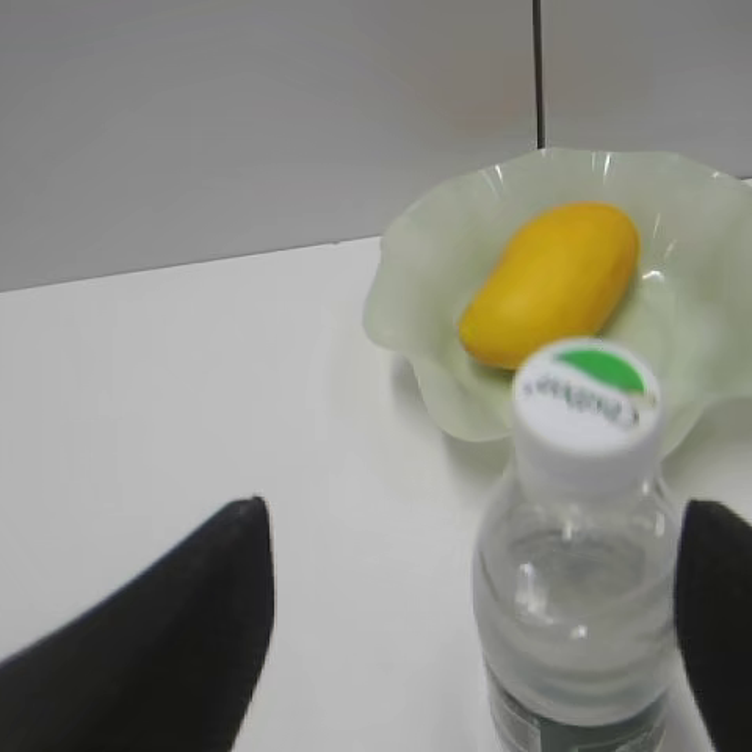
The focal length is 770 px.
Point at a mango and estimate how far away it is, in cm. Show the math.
Position in the image: (558, 281)
Edge pixels: (503, 255), (605, 320)
Apparent size = √((605 − 503)² + (320 − 255)²) = 121 px
True size ≈ 5.9 cm
Distance from the camera = focal length × true size / apparent size = 770 × 5.9 / 121 = 37.5 cm
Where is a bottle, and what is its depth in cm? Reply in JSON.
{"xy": [580, 536], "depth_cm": 18.4}
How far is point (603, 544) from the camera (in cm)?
18.5
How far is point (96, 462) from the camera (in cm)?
38.7
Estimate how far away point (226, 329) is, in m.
0.444
